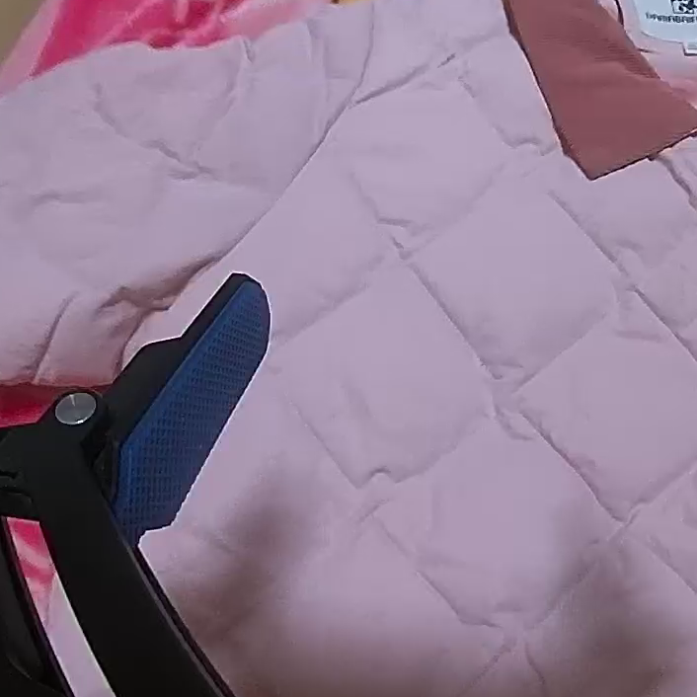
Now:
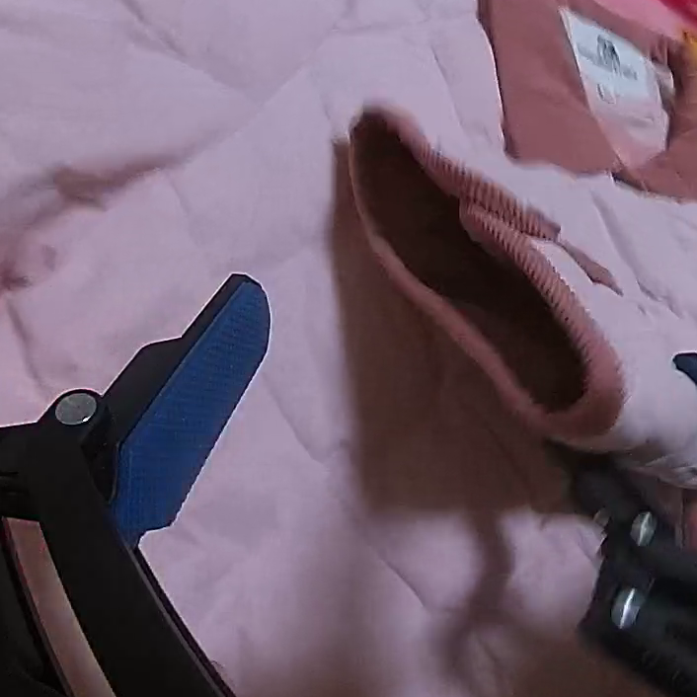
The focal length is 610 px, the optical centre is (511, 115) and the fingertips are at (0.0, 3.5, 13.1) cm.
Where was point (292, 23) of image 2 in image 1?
[308, 112]
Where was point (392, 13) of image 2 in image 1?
[409, 65]
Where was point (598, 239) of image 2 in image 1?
[674, 209]
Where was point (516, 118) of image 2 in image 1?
[563, 116]
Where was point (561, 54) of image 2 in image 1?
[606, 34]
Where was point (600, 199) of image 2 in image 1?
[684, 167]
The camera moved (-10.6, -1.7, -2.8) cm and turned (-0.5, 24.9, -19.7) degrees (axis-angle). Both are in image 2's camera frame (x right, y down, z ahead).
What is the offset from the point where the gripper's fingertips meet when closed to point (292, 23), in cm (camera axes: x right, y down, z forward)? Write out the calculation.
Match in image 1: (308, 112)
Lens distortion: small
With the camera's turn undone = (308, 112) rotated by (0.5, -24.9, 19.7) degrees = (-37, -38)
Parallax in x = -37 - 292 = -329 px
Pixels from centre = -37 - 511 = -548 px
Depth = (focal length * move right - pixels from centre * move ahead) / parallax = (610 * (-10.6) - (-548) * (-2.8)) / (-329) = (-6466 - 1534.4) / (-329) = -8000.4 / (-329) = 24.3 cm
Right of the camera ~ -9.2 cm
Down from the camera ~ -3.9 cm
Offset = (right, down, depth) - fingertips = (-9.2, -3.9, 24.3) - (0.0, 3.5, 13.1) = (-9.2, -7.4, 11.2) cm
Would closing now pinch that exact spot? no
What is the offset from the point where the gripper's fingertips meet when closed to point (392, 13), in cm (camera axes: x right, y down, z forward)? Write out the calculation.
Match in image 1: (409, 65)
Lens distortion: small
With the camera's turn undone = (409, 65) rotated by (0.5, -24.9, 19.7) degrees = (130, -39)
Parallax in x = 130 - 392 = -262 px
Pixels from centre = 130 - 511 = -381 px
Depth = (focal length * move right - pixels from centre * move ahead) / parallax = (610 * (-10.6) - (-381) * (-2.8)) / (-262) = (-6466 - 1066.8) / (-262) = -7532.8 / (-262) = 28.8 cm
Right of the camera ~ -5.8 cm
Down from the camera ~ -4.9 cm
Offset = (right, down, depth) - fingertips = (-5.8, -4.9, 28.8) - (0.0, 3.5, 13.1) = (-5.8, -8.4, 15.7) cm
Would closing now pinch that exact spot? no
